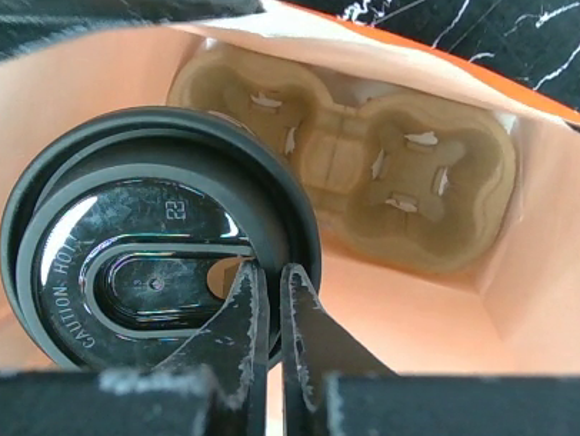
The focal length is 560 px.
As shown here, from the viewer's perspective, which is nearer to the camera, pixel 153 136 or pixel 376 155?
pixel 153 136

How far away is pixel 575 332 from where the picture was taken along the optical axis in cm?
22.5

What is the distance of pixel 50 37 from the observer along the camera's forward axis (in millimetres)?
98

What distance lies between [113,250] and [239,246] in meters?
0.031

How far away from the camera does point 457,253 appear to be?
0.348m

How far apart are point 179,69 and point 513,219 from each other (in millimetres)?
222

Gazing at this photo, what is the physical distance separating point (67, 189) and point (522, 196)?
27.0 centimetres

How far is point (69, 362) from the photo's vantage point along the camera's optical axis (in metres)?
0.150

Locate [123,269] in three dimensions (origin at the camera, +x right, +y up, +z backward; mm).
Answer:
(-43, -13, -145)

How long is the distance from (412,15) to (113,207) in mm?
280

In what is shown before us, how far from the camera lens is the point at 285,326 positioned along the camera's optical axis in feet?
0.326

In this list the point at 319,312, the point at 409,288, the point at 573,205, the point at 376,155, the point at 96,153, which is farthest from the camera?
the point at 376,155

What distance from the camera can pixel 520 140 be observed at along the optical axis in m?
0.334

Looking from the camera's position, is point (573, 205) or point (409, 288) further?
point (409, 288)

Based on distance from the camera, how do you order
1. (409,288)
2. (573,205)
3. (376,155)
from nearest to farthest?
(573,205) → (409,288) → (376,155)

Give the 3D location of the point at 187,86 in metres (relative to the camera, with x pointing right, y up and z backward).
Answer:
(-0.065, 0.083, -0.350)

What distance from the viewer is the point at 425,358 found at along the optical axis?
0.893 ft

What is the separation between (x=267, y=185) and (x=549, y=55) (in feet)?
0.923

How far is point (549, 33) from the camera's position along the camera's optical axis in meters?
0.348

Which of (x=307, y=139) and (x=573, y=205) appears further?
(x=307, y=139)

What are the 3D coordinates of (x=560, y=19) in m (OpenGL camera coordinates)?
(0.169, 0.124, -0.345)

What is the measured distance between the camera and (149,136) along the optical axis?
0.141 m

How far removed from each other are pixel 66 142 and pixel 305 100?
0.227 meters
